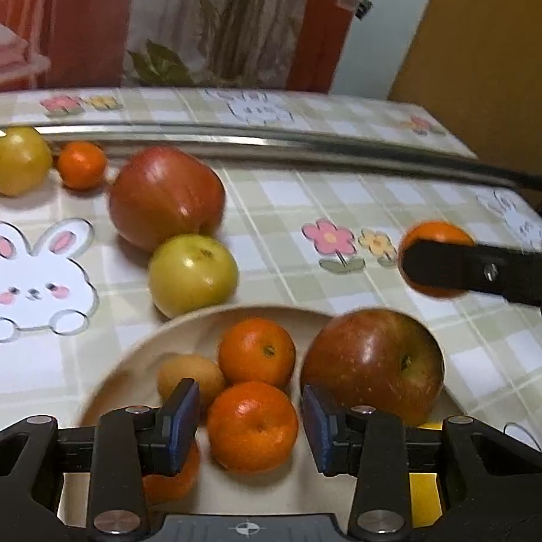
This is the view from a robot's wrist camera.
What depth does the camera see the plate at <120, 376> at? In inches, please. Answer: 7.2
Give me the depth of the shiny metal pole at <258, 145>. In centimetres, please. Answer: 35.7
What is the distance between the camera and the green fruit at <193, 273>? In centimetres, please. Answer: 21.8
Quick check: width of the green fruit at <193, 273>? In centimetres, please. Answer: 4.6
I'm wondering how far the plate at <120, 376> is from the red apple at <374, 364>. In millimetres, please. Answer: 106
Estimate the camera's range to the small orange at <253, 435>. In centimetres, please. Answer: 16.8
